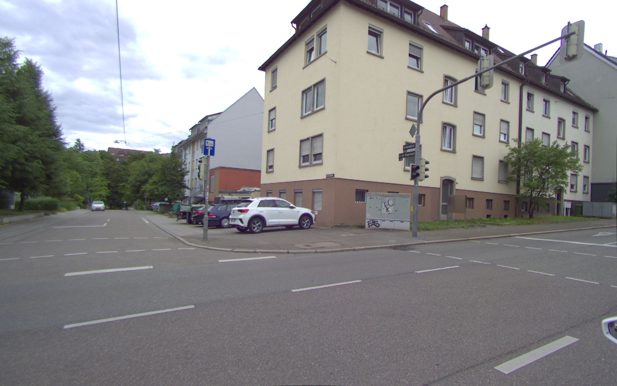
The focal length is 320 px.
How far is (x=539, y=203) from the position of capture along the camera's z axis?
2725cm

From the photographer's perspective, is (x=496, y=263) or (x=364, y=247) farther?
(x=364, y=247)

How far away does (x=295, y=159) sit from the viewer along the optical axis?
19335 millimetres

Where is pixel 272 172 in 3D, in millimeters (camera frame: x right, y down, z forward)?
(-2739, -1556, 22311)

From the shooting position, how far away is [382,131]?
17.6m

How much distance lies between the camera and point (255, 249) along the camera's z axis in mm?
9236

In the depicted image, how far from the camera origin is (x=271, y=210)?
14489mm

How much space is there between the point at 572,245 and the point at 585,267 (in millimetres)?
4592

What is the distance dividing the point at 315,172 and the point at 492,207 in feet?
47.9

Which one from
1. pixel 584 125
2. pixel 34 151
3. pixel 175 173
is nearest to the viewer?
pixel 34 151

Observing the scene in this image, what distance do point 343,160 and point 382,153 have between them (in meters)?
2.75

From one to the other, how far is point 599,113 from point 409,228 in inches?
1267

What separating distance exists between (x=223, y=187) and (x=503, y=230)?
2802cm

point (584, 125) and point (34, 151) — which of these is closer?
point (34, 151)

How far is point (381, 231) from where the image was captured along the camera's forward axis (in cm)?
1347

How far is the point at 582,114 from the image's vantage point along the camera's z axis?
3122 cm

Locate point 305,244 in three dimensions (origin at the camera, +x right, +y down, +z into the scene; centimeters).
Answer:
(-16, 147, 991)

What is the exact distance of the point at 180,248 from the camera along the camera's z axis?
9.44m

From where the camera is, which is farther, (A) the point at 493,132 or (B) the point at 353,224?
(A) the point at 493,132

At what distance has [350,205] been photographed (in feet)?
54.0

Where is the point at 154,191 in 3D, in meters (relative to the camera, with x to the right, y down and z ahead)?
(-21.85, -0.45, 44.14)

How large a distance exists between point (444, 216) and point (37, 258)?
742 inches

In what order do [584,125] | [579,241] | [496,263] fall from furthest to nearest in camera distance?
[584,125] → [579,241] → [496,263]
